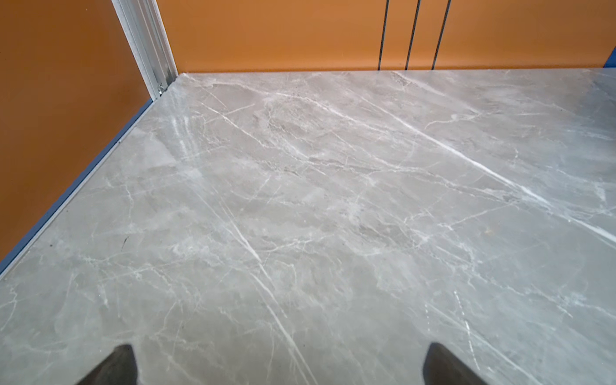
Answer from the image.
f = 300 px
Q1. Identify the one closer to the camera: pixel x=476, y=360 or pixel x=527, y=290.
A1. Pixel x=476, y=360

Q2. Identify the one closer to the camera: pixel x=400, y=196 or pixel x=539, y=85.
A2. Pixel x=400, y=196

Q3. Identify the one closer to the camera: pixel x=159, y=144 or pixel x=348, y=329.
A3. Pixel x=348, y=329

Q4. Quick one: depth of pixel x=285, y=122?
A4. 0.326 m

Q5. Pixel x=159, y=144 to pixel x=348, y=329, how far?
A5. 0.259 m

